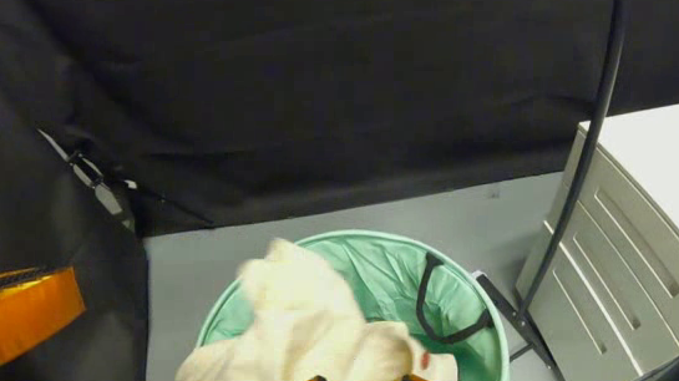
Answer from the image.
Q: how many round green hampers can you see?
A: There is one round green hamper.
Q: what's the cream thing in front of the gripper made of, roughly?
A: Soft fabric
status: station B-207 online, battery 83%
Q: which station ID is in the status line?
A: The station ID is B-207.
Q: Given the grey floor at (x=479, y=222) and the spot at (x=611, y=54), return the one farther from the camera.
A: grey floor
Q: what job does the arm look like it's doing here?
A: It looks like it's handling cream cloth at a round green hamper.
